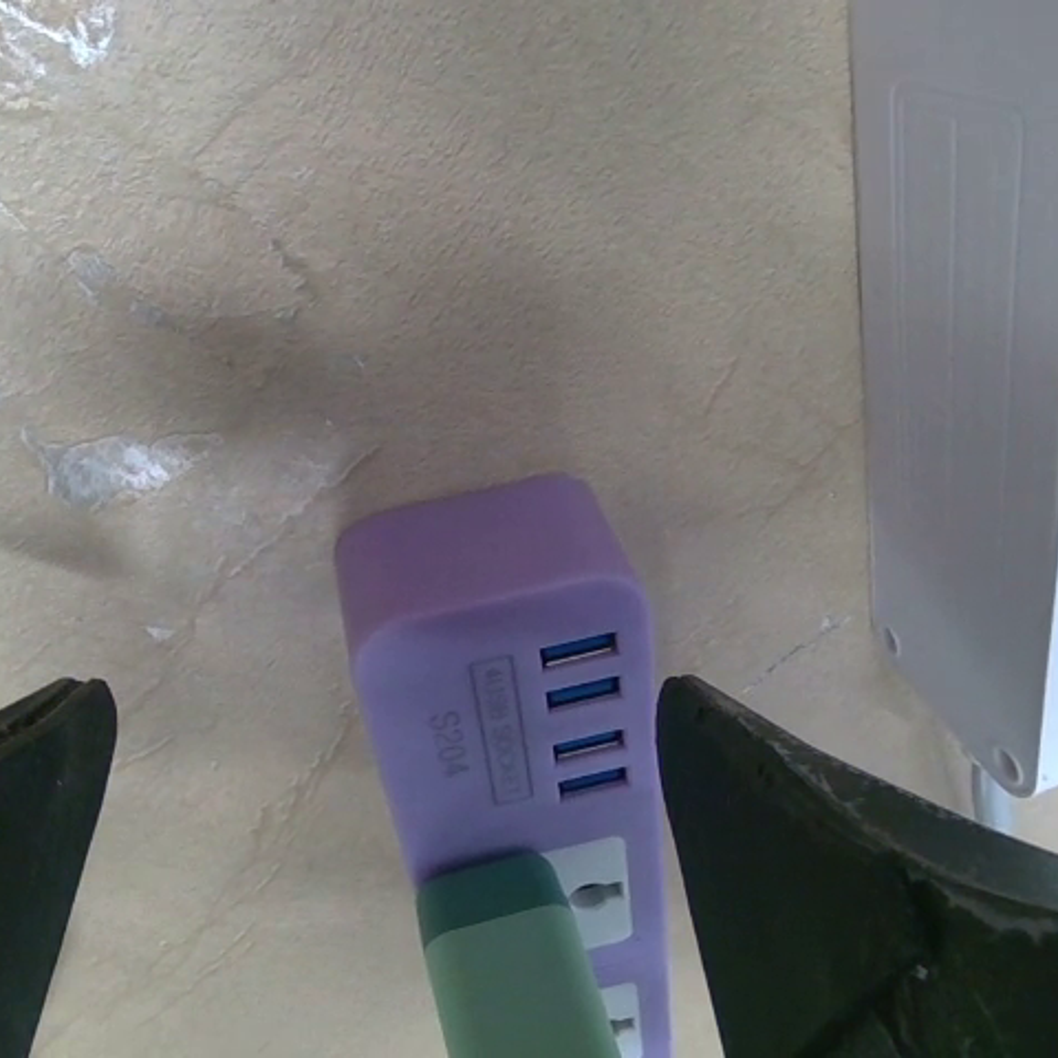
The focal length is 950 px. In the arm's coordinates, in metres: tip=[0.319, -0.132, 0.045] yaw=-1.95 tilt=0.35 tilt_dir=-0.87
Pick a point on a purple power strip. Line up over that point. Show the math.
Purple power strip: pixel (490, 596)
Spot straight below the gripper: (379, 690)
Offset right in the picture ≈ 0.017 m
Offset up in the picture ≈ 0.014 m
Picture right, in the arm's axes = (cos(yaw), sin(yaw)) = (cos(-1.95), sin(-1.95)) = (-0.370, -0.929)
Picture up, in the arm's axes = (-sin(yaw), cos(yaw)) = (0.929, -0.370)
Move = offset right × picture right + offset up × picture up = 0.017 × (-0.370, -0.929) + 0.014 × (0.929, -0.370) = (0.007, -0.021) m
New position = tip + move = (0.319, -0.132) + (0.007, -0.021) = (0.326, -0.153) m
Length of the move = √(0.007² + (-0.021)²) = 0.022 m
Lined up already (within 0.02 m)? 0.022 ≥ 0.02, so no
